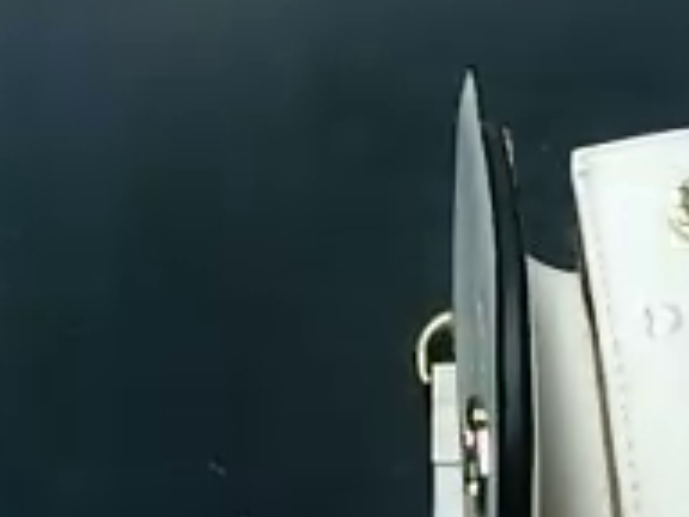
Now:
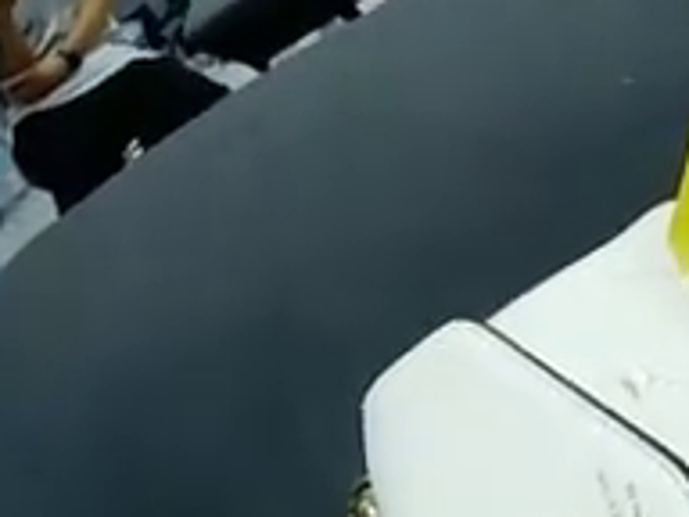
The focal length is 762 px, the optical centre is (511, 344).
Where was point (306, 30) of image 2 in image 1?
out of view
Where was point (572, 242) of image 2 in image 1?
out of view
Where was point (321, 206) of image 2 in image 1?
out of view
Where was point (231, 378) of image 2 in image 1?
[319, 136]
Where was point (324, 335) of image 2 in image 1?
[457, 112]
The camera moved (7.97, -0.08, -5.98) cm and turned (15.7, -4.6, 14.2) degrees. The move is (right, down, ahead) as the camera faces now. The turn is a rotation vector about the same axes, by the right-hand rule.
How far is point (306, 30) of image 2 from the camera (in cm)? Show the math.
Same point in image 1: out of view, so can't triangulate
Estimated depth ~ 97.8 cm
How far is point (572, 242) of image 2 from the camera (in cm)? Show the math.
Same point in image 1: out of view, so can't triangulate
Estimated depth ~ 32.7 cm
